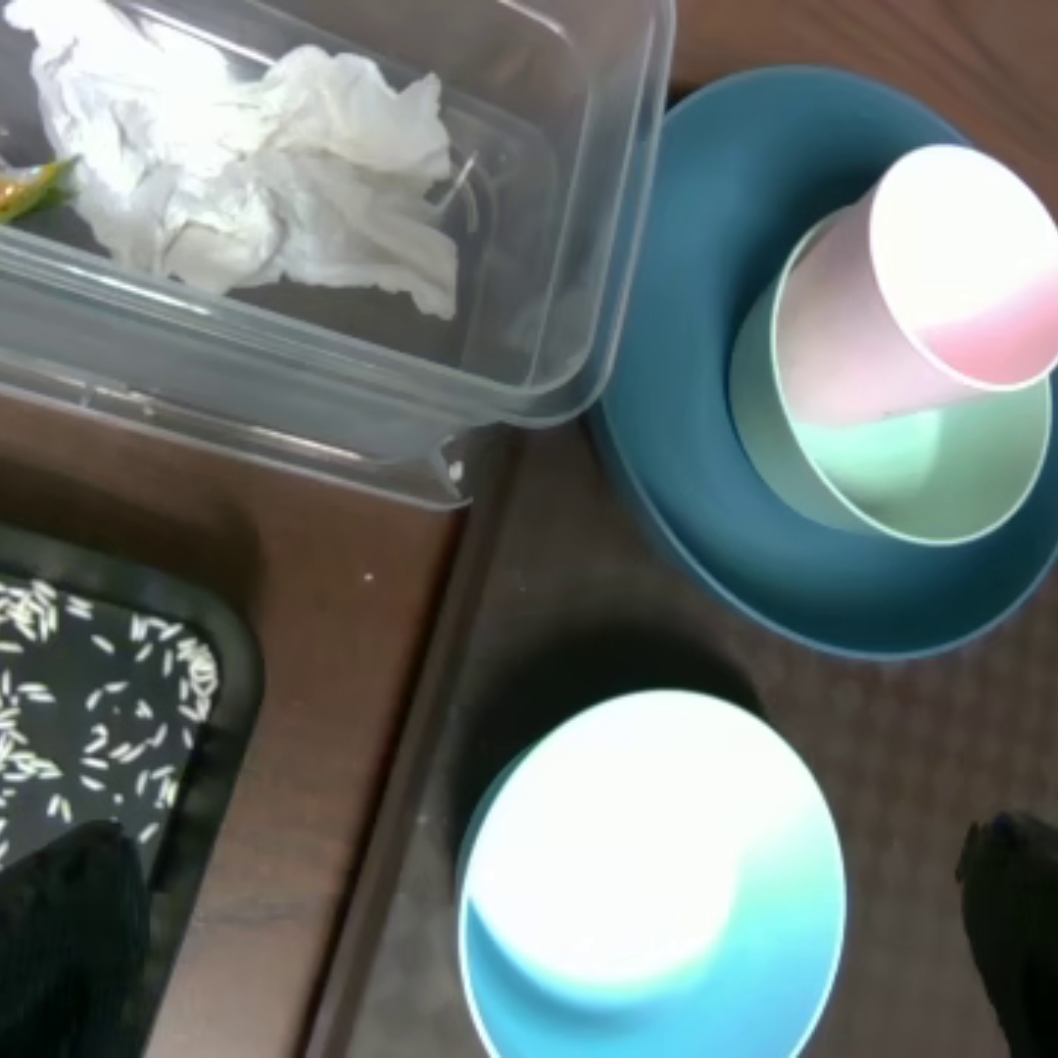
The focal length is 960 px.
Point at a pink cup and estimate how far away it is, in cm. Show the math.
Location: (930, 298)
Edge pixels: (891, 167), (943, 402)
Size in pixels = sqrt((943 - 891)**2 + (402 - 167)**2) = 241 px
Physical size ~ 7.2 cm
Depth = focal length * physical size / size in pixels = 960 * 7.2 / 241 = 28.7 cm
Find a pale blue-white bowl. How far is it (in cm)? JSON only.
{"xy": [653, 880], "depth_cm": 30.9}
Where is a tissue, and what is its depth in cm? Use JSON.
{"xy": [251, 180], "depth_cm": 26.6}
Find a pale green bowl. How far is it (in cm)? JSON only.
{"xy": [924, 480], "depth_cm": 34.7}
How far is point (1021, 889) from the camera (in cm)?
9.2
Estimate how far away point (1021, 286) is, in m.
0.304
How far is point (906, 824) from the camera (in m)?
0.355
